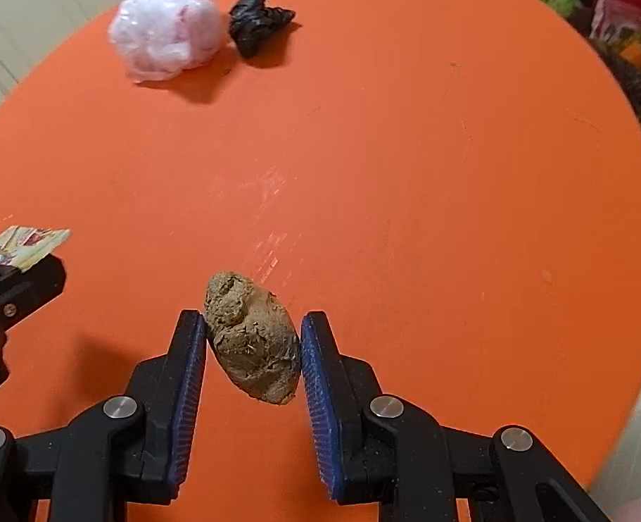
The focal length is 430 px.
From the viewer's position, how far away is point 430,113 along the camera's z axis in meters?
0.23

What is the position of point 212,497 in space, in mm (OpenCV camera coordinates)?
(-45, 112, 177)

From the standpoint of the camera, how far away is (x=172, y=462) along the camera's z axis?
7.1 cm

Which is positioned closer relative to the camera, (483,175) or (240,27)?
(483,175)

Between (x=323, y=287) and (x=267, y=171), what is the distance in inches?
3.10

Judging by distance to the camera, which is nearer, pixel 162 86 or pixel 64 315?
pixel 64 315

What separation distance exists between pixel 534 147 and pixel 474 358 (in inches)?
4.61

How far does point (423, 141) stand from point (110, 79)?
0.27 metres

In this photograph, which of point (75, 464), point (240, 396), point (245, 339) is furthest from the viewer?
point (240, 396)

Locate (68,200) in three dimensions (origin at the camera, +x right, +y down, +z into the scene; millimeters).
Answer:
(-181, -42, 274)

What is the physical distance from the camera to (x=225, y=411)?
19.3cm

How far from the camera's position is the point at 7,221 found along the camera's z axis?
0.937ft

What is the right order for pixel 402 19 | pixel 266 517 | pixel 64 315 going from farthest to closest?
pixel 402 19 > pixel 64 315 > pixel 266 517

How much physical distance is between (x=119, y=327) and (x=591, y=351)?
0.24m

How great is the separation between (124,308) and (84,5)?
1.79 metres

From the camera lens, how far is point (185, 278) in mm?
227

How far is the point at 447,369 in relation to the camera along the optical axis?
0.18 metres

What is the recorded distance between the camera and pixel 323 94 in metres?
0.26

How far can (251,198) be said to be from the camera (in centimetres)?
23.7

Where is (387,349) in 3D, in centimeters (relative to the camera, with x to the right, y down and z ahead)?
(3.0, 3.9, 19.0)

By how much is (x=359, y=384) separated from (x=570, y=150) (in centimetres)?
19.1

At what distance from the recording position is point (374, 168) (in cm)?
22.8

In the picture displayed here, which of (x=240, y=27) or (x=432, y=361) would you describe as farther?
(x=240, y=27)
